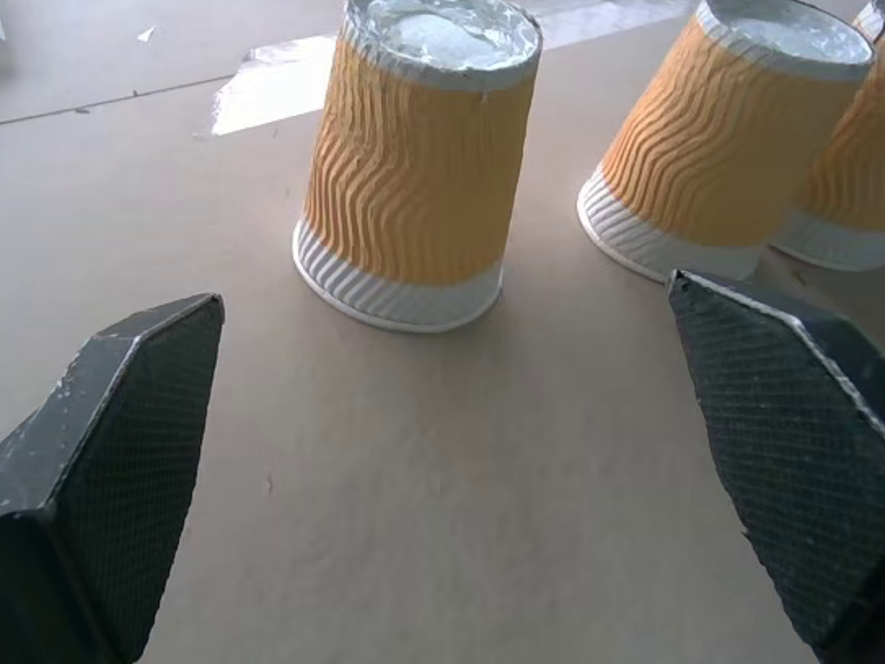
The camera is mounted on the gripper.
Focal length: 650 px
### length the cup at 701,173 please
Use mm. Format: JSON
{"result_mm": 98}

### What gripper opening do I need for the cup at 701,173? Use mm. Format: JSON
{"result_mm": 57}

